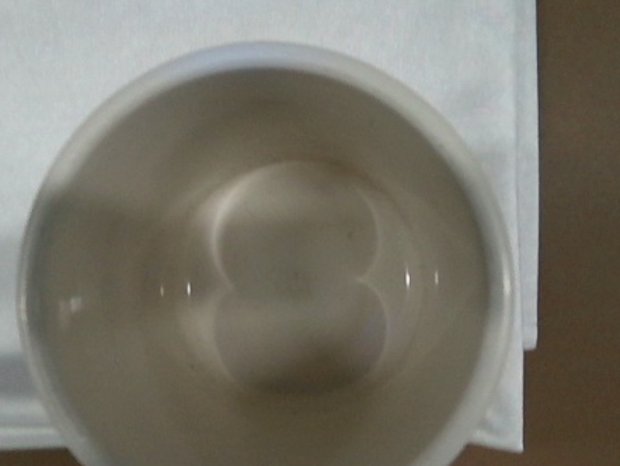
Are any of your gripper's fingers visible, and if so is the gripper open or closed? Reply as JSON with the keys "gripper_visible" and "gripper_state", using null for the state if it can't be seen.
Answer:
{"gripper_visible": false, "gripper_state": null}
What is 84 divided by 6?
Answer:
84 divided by 6 is 14.
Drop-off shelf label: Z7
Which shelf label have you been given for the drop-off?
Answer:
The drop-off shelf label is Z7.
I'm trying to tell which is farther from the camera, pixel (306, 243) or pixel (387, 134).
Answer:
Pixel (306, 243)
Where along the depth axis is pixel (378, 41), counting from the camera?
Answer:
9 inches
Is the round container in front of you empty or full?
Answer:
It looks empty.
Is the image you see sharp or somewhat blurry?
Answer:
The image is somewhat blurry and soft.
Where along the depth axis is the white mug near (265, 299), counting from the camera?
Answer:
7 inches
